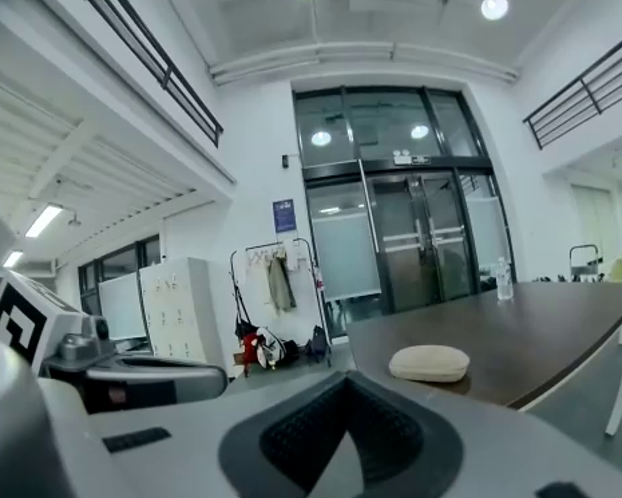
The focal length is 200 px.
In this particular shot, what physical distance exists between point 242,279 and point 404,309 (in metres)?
2.342

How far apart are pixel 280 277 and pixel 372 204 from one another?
5.867ft

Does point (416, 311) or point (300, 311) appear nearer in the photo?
point (416, 311)

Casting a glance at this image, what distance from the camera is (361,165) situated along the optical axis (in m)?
3.032

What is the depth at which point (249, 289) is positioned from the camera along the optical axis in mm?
2403

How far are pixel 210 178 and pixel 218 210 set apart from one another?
2.146ft

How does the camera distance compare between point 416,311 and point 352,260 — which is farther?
point 352,260

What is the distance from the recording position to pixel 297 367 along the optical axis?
214.6 centimetres

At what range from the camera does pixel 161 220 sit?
3.188m

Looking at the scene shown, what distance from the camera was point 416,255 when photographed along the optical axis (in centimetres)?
280.8

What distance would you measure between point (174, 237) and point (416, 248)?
384.8 cm

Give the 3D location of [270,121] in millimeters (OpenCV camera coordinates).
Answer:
(-700, -2093, 3130)

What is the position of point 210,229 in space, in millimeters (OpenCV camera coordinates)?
(-1520, -313, 3006)

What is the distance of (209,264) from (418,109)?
456.8cm

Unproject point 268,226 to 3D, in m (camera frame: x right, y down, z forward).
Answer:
(-0.600, -0.312, 2.865)

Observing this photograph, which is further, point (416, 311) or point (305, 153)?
point (305, 153)

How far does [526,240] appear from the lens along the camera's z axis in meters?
2.167

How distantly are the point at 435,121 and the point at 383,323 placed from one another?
159.97 inches

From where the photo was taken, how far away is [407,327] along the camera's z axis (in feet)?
2.127

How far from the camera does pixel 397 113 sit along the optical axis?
10.663ft

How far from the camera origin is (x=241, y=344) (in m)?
2.412
